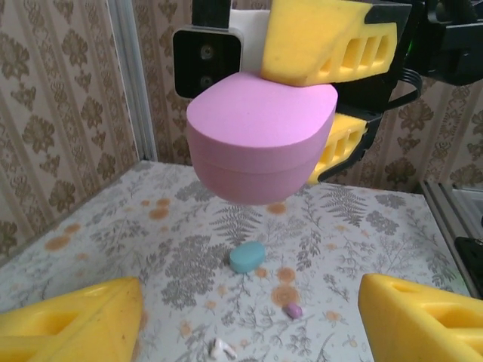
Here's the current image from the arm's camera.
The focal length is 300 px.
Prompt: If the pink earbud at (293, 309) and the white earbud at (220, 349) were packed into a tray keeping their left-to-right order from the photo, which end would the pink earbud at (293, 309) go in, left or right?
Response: Right

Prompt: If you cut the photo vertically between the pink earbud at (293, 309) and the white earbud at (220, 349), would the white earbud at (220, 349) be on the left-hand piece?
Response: Yes

